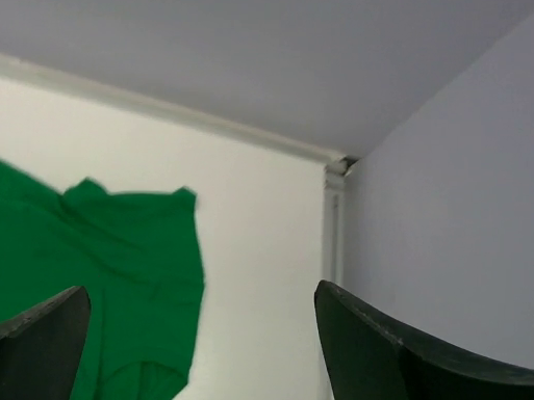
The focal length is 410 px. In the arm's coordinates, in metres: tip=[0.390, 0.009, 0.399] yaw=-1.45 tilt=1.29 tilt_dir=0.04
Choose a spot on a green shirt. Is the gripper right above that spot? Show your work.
Green shirt: at (6, 257)
Going straight down, the gripper lands at: (129, 376)
Error right in the picture ~ -0.155 m
Error up in the picture ~ 0.133 m
Picture right, in the arm's axes = (cos(yaw), sin(yaw)) = (cos(-1.45), sin(-1.45)) = (0.121, -0.993)
Picture up, in the arm's axes = (-sin(yaw), cos(yaw)) = (0.993, 0.121)
Move = error right * picture right + error up * picture up = -0.155 * (0.121, -0.993) + 0.133 * (0.993, 0.121) = (0.113, 0.170) m
Target = tip + move = (0.390, 0.009) + (0.113, 0.170) = (0.503, 0.179) m
Distance to move = sqrt(0.113**2 + 0.170**2) = 0.204 m
Lined up (within 0.02 m)? 0.204 >= 0.02, so no
